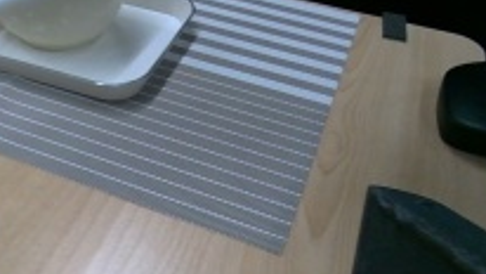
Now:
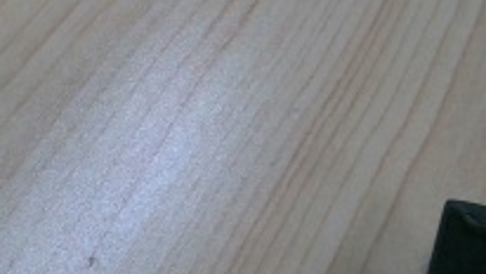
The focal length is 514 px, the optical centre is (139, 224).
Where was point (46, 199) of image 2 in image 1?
out of view
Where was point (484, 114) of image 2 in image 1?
out of view
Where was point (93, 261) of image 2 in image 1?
out of view
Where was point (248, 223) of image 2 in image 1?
out of view
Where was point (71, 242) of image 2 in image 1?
out of view
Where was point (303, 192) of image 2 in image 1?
out of view
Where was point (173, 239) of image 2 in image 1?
out of view
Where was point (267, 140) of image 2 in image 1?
out of view
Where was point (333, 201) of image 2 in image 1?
out of view
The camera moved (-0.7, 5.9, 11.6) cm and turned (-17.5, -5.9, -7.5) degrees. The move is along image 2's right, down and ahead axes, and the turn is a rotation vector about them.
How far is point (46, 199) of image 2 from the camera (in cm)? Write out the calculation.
Same point in image 1: out of view, so can't triangulate
Depth ≈ 10.5 cm
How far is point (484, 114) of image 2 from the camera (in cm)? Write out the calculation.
Same point in image 1: out of view, so can't triangulate
Depth ≈ 11.5 cm
